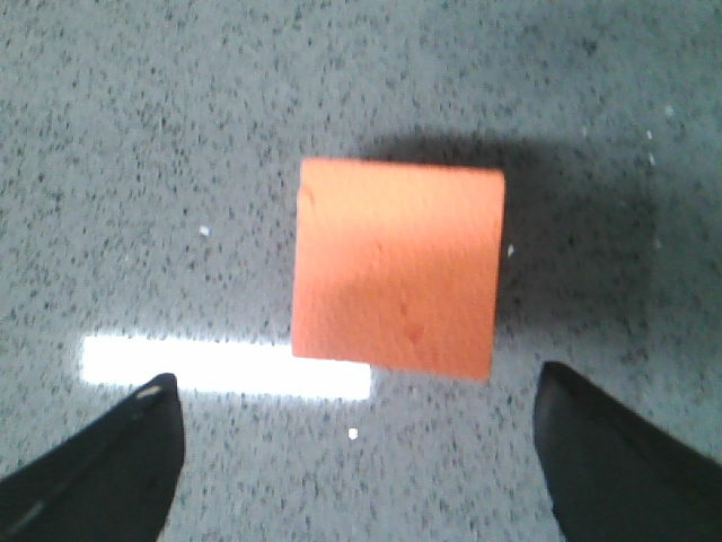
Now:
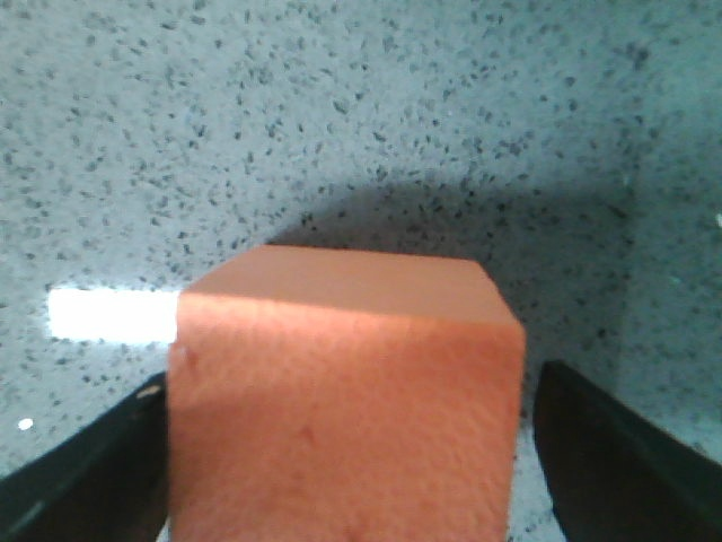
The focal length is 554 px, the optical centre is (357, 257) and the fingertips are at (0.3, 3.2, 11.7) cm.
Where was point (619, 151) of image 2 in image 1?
[580, 113]
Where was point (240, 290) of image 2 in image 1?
[340, 160]
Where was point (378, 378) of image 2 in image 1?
[419, 210]
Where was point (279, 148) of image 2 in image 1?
[348, 113]
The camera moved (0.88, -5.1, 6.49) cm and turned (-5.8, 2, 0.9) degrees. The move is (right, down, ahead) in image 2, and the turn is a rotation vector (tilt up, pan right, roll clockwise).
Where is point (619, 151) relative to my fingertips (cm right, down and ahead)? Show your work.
Match in image 1: (580, 113)
Lens distortion: small
Corrected for the turn = (580, 113) rotated by (5.8, -2, -0.9) degrees = (562, 50)
Shift in y = 50 - 151 = -101 px
Pixels from centre = 50 - 257 = -207 px
Depth = (focal length · move down - pixels from centre · move ahead) / shift = (554 · (-5.1) - (-207) · 6.49) / (-101) = (-2825.4 - (-1343.43)) / (-101) = -1481.97 / (-101) = 14.7 cm
Right of the camera = (x - centre x) · depth / focal length = (619 - 357) · 14.7 / 554 = 7.0 cm
Down from the camera = (y - centre y) · depth / focal length = (151 - 257) · 14.7 / 554 = -2.8 cm
From the fingertips = (right, down, depth) - fingertips = (7.0, -2.8, 14.7) - (0.3, 3.2, 11.7) = (6.7, -6.0, 3.0) cm
Between the fingers? no
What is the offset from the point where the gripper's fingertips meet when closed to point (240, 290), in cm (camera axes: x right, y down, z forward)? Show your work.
Match in image 1: (340, 160)
Lens distortion: small
Corrected for the turn = (340, 160) rotated by (5.8, -2, -0.9) degrees = (318, 101)
Shift in y = 101 - 290 = -189 px
Pixels from centre = 101 - 257 = -156 px
Depth = (focal length · move down - pixels from centre · move ahead) / shift = (554 · (-5.1) - (-156) · 6.49) / (-189) = (-2825.4 - (-1012.44)) / (-189) = -1812.96 / (-189) = 9.6 cm
Right of the camera = (x - centre x) · depth / focal length = (240 - 357) · 9.6 / 554 = -2.0 cm
Down from the camera = (y - centre y) · depth / focal length = (290 - 257) · 9.6 / 554 = 0.6 cm
From the fingertips = (right, down, depth) - fingertips = (-2.0, 0.6, 9.6) - (0.3, 3.2, 11.7) = (-2.3, -2.6, -2.1) cm
Between the fingers? no
